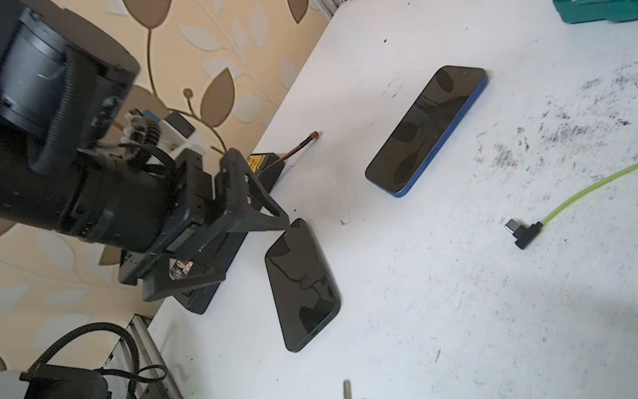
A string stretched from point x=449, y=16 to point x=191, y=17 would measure forty-five centimetres.
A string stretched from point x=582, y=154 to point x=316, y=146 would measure thirty-four centimetres.
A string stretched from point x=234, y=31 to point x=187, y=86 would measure fourteen centimetres.
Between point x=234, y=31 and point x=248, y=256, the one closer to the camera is point x=248, y=256.
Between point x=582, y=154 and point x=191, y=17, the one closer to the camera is point x=582, y=154.
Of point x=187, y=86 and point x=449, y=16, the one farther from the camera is point x=187, y=86.
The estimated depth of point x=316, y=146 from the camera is fifty-two centimetres.
